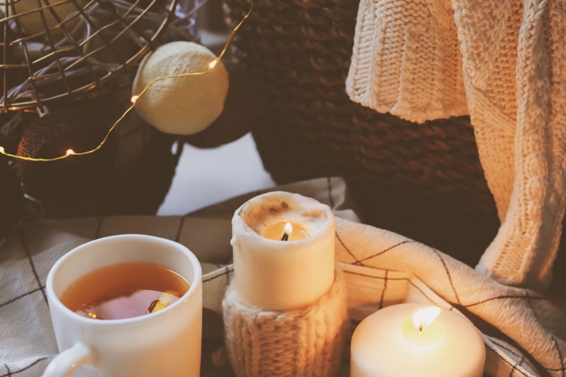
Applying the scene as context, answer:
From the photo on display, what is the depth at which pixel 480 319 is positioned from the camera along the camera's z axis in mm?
571

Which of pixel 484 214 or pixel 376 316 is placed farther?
pixel 484 214

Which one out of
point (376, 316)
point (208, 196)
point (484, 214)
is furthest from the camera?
point (208, 196)

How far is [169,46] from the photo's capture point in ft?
2.04

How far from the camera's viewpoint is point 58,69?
0.62 meters

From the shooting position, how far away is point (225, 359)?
1.97ft

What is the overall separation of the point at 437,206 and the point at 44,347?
36 centimetres

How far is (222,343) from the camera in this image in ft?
2.05

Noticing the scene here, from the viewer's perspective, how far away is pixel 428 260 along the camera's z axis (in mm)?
581

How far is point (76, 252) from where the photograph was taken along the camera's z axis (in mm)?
512

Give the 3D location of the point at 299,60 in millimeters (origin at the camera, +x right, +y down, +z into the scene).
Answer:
(16, -114, 670)

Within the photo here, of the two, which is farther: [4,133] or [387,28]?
[4,133]

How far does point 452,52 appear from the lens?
1.80ft

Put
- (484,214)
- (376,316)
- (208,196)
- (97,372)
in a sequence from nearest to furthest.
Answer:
(97,372) < (376,316) < (484,214) < (208,196)

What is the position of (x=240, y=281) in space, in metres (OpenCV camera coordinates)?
(-0.03, 0.07, 0.53)

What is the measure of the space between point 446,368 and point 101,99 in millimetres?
359

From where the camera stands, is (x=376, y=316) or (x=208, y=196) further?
(x=208, y=196)

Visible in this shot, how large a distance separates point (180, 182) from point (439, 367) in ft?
1.47

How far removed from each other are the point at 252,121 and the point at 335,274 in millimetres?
205

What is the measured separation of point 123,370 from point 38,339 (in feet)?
0.58

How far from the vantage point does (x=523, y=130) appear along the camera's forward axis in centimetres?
53

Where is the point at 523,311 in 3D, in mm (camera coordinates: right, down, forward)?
(181, 93, 551)
